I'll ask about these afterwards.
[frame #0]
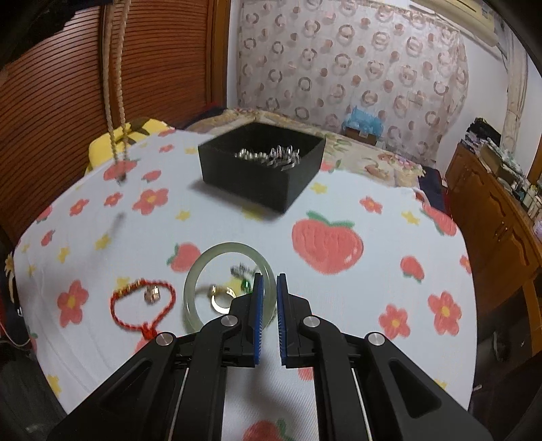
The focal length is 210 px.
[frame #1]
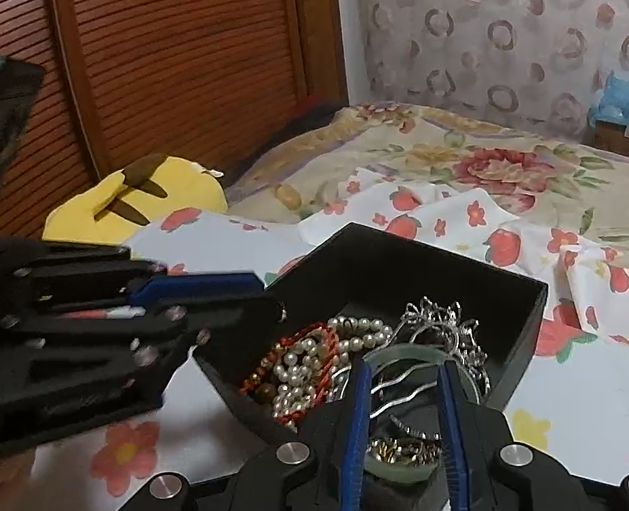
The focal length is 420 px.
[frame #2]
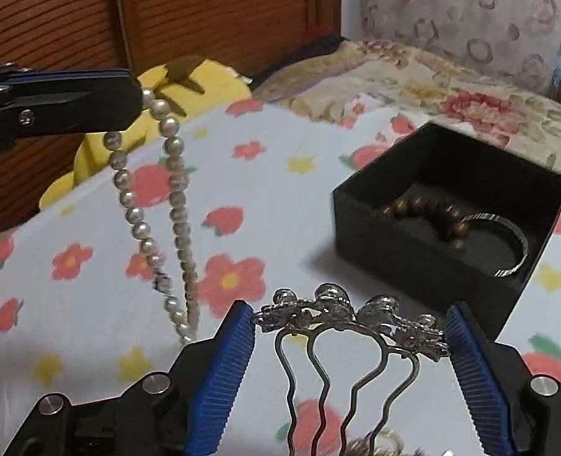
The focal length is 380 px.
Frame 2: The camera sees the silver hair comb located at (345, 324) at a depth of 11.9 cm.
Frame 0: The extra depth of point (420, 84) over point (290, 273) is 94.9 cm.
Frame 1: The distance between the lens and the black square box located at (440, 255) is 21.8 cm.
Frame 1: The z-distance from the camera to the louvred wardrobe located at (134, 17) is 78.9 cm.
